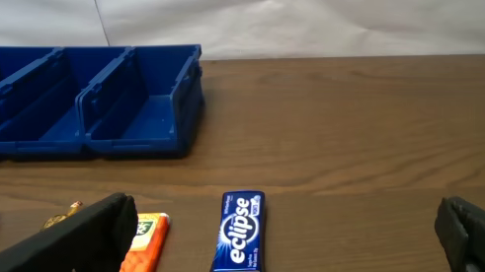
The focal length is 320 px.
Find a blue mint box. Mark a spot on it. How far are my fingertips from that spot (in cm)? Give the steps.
Where the fingertips would meet: at (290, 196), depth ≈ 9.9 cm
Blue mint box: at (242, 227), depth ≈ 26.4 cm
Ahead = object depth - fingertip depth = 26.4 - 9.9 = 16.5 cm
Right of the fingertips ≈ -3.9 cm
Down from the fingertips ≈ 7.5 cm
Distance = sqrt(ahead^2 + right^2 + down^2) = sqrt(16.5^2 + (-3.9)^2 + 7.5^2) = 18.5 cm
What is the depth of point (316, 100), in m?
0.49
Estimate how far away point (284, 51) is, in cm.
60.7
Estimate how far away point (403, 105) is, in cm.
47.7
